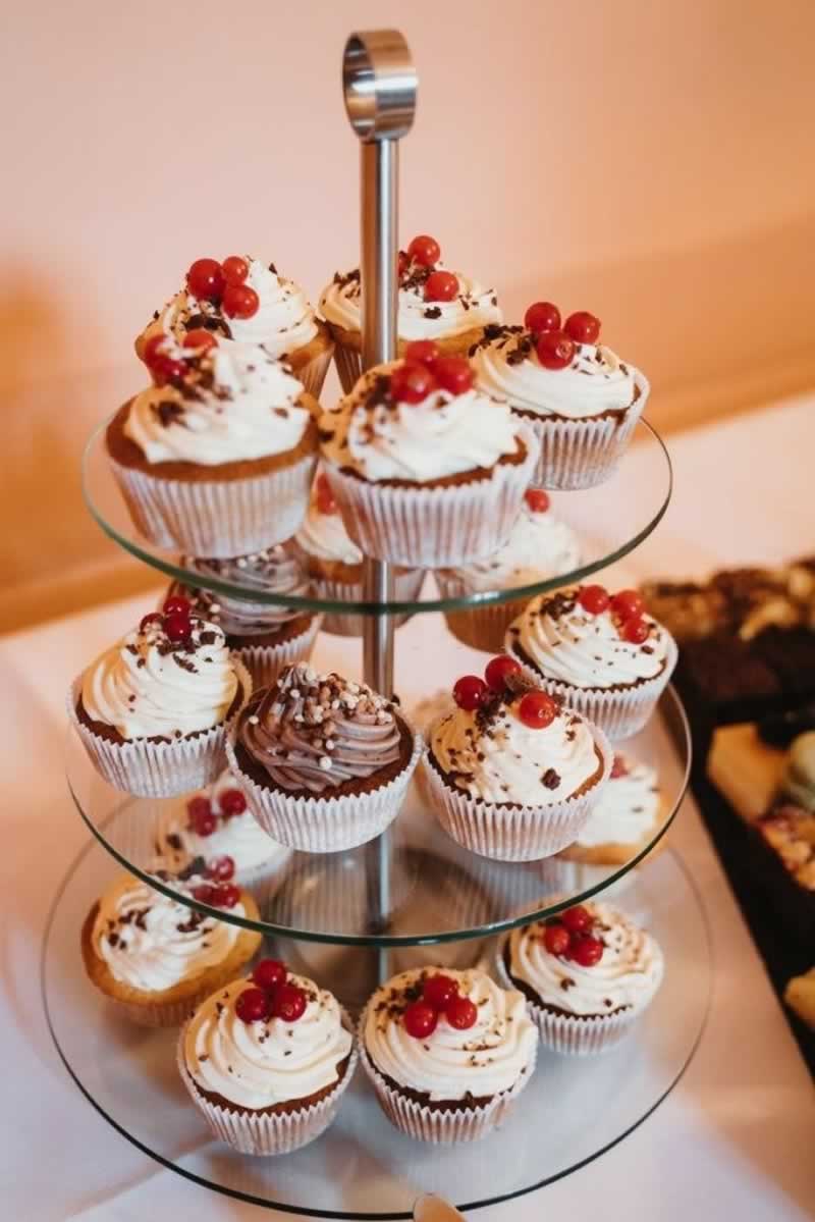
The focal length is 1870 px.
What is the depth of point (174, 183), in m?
0.916
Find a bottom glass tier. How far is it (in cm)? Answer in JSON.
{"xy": [360, 1127], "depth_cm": 72.2}
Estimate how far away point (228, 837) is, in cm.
77.4
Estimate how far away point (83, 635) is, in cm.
95.8
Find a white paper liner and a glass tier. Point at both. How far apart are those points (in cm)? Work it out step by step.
White paper liner: pixel (435, 512), depth ≈ 58.8 cm
Glass tier: pixel (411, 853), depth ≈ 75.5 cm
Offset across the image ≈ 12.9 cm
Depth offset = 75.5 - 58.8 = 16.7 cm
Distance = √(offset across the image² + depth offset²) = √(12.9² + 16.7²) = 21.1 cm
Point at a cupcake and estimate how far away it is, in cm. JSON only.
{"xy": [425, 461], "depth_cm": 58.1}
